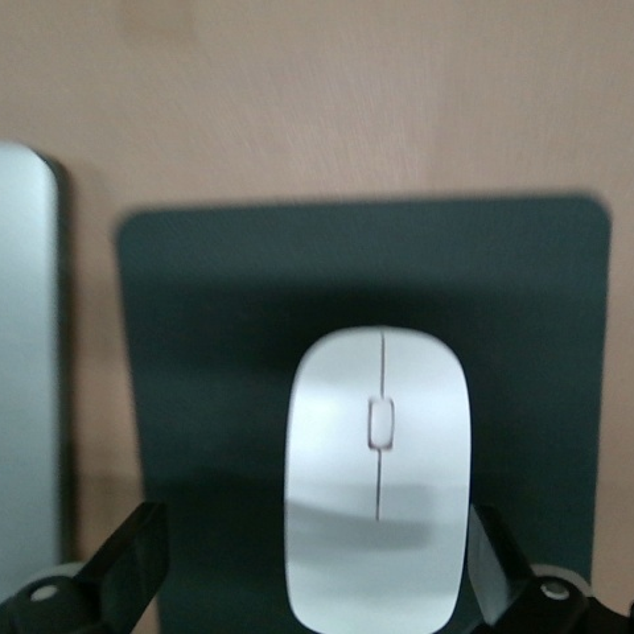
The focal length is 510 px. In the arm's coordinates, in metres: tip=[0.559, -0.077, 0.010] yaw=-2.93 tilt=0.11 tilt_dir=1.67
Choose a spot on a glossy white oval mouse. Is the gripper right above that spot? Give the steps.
Glossy white oval mouse: pixel (378, 476)
Where the gripper would land: (320, 505)
Gap right in the picture ≈ 0.020 m
Gap up in the picture ≈ 0.010 m
Picture right, in the arm's axes = (cos(yaw), sin(yaw)) = (cos(-2.93), sin(-2.93)) = (-0.978, -0.210)
Picture up, in the arm's axes = (-sin(yaw), cos(yaw)) = (0.210, -0.978)
Move = gap right · picture right + gap up · picture up = 0.020 · (-0.978, -0.210) + 0.010 · (0.210, -0.978) = (-0.017, -0.014) m
New position = tip + move = (0.559, -0.077) + (-0.017, -0.014) = (0.542, -0.091) m
Distance to move = √((-0.017)² + (-0.014)²) = 0.022 m
Lined up (within 0.02 m)? 0.022 ≥ 0.02, so no
